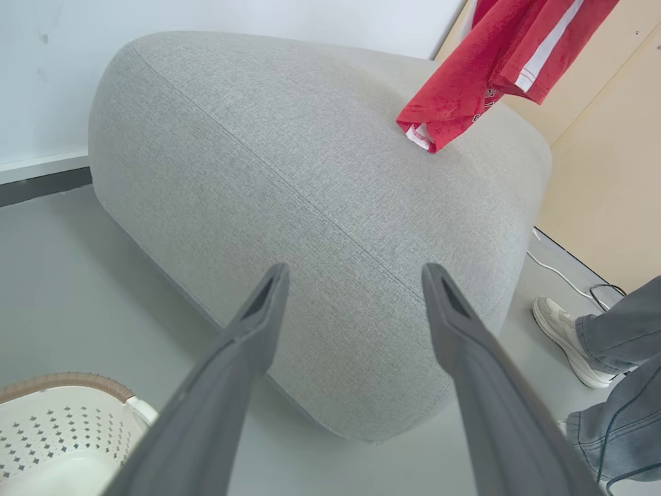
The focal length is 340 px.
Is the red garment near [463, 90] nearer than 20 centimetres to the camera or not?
no
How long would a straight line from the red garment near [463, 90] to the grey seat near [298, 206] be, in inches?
9.3 inches
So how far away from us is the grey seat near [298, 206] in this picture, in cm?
32.4 centimetres
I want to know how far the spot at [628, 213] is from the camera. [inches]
47.2 inches
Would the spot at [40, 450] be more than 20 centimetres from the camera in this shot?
yes
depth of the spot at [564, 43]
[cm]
31.5 centimetres
